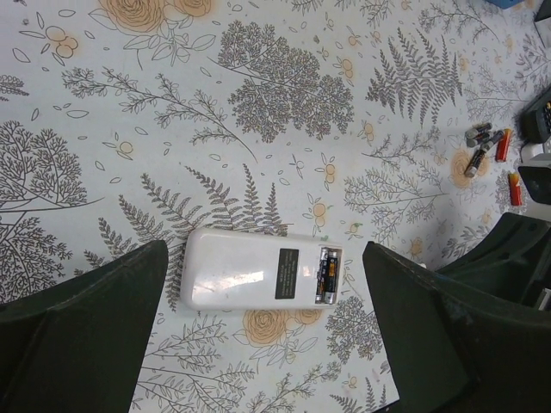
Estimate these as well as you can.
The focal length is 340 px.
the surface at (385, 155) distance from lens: 12.7 inches
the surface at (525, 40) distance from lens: 18.0 inches
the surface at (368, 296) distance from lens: 12.3 inches
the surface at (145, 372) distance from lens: 8.5 inches
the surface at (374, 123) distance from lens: 12.4 inches
